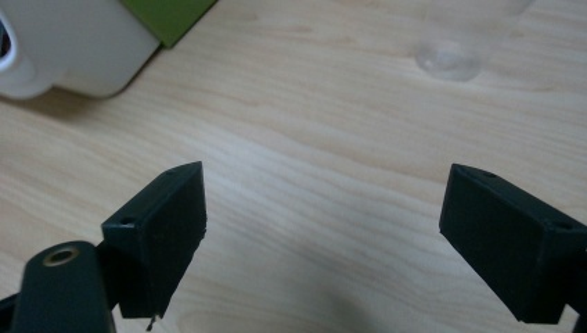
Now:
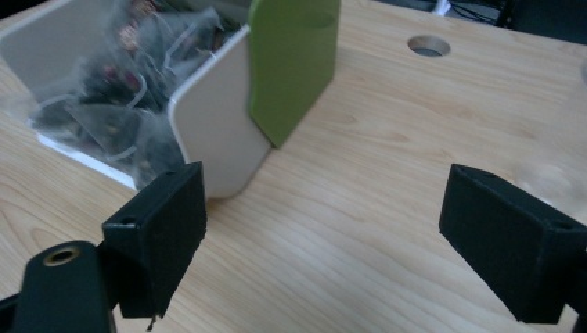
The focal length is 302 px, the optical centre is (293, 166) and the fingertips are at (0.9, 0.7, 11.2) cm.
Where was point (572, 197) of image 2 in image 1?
[467, 66]
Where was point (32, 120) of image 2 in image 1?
out of view
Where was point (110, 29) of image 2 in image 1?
out of view
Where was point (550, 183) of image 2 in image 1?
[448, 57]
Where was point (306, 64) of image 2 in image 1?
out of view
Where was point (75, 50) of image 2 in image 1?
out of view
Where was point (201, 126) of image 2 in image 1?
out of view
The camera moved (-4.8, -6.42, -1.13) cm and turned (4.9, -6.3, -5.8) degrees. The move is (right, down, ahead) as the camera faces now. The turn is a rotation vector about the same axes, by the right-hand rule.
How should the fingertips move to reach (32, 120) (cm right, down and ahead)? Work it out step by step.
In image 1: out of view, so can't triangulate
Estimated depth ≈ 18.4 cm
Right of the camera ≈ -16.1 cm
Down from the camera ≈ -2.8 cm
Offset = (right, down, depth) - fingertips = (-16.1, -2.8, 18.4) - (0.9, 0.7, 11.2) = (-17.0, -3.5, 7.2) cm
Is that point where the fingertips would close? no
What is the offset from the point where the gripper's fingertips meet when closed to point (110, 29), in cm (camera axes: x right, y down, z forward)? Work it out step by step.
In image 1: out of view, so can't triangulate
Estimated depth ≈ 22.0 cm
Right of the camera ≈ -13.5 cm
Down from the camera ≈ -10.0 cm
Offset = (right, down, depth) - fingertips = (-13.5, -10.0, 22.0) - (0.9, 0.7, 11.2) = (-14.4, -10.7, 10.8) cm
Is that point where the fingertips would close? no
